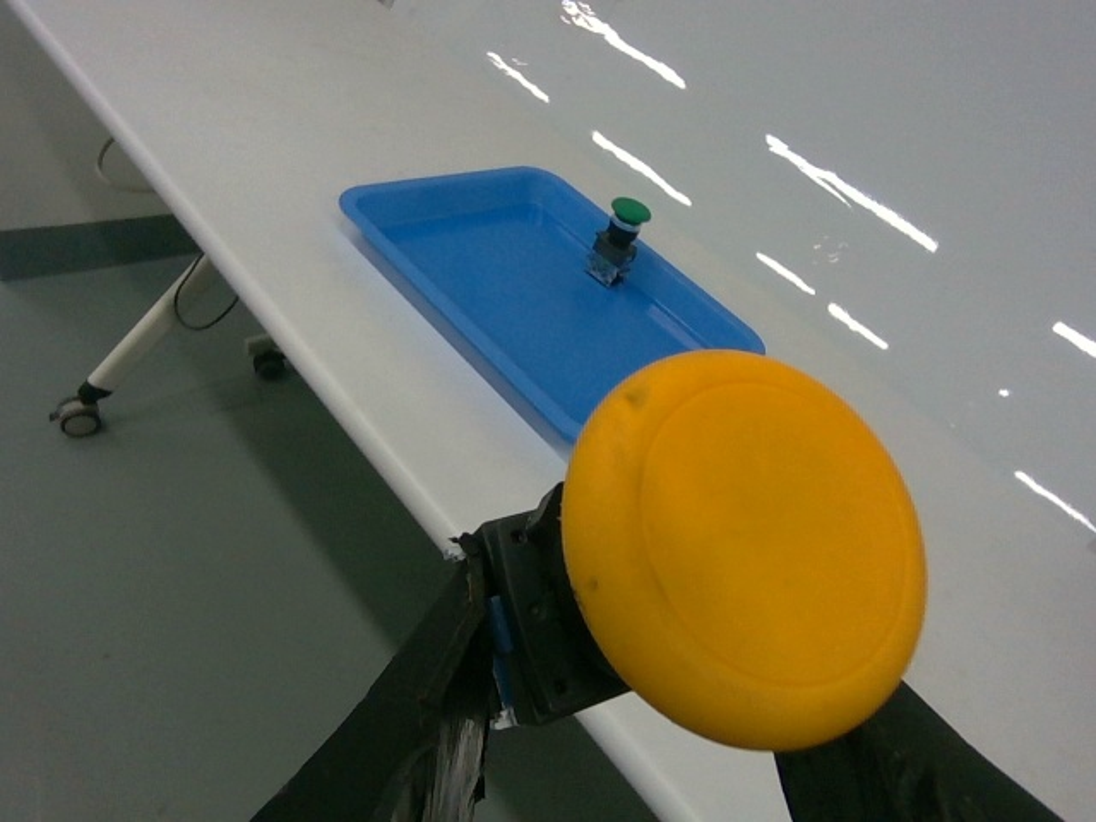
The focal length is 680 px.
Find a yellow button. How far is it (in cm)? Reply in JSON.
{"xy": [744, 552], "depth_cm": 6.2}
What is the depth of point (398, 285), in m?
0.552
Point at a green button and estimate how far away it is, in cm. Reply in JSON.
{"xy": [629, 209], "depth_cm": 60.8}
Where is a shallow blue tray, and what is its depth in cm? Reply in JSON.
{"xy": [485, 249], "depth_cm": 63.1}
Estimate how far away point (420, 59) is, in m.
0.926
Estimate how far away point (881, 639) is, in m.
0.063
